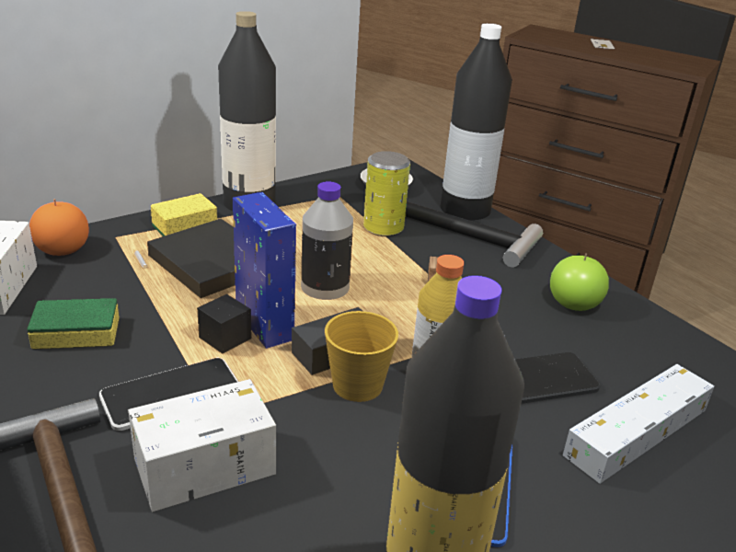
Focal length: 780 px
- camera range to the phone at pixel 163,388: 88.2 centimetres
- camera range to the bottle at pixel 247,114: 119.0 centimetres
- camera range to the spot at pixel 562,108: 216.4 centimetres
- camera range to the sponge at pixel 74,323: 94.0 centimetres
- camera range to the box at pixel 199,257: 110.2 centimetres
